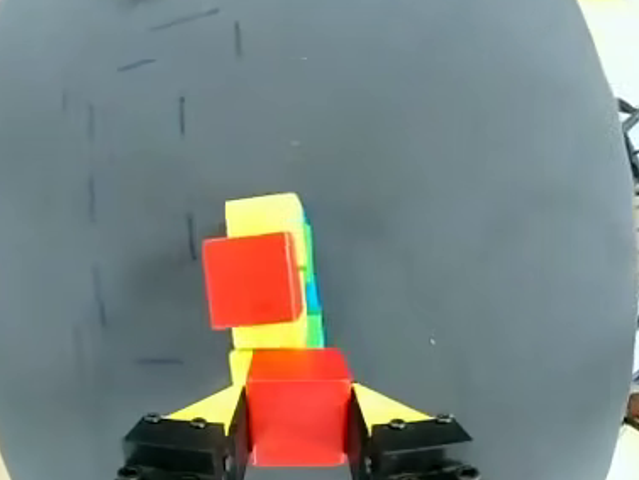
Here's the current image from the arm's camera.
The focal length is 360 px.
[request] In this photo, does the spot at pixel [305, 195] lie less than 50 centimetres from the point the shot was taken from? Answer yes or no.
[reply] yes
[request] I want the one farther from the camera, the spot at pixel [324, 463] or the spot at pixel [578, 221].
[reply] the spot at pixel [578, 221]
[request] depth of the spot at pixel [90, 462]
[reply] roughly 22.8 centimetres
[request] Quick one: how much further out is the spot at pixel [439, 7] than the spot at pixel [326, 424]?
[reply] roughly 14.1 centimetres
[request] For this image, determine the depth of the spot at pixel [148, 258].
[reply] roughly 23.4 centimetres
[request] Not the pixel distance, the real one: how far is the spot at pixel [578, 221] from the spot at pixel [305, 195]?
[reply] roughly 22.0 centimetres
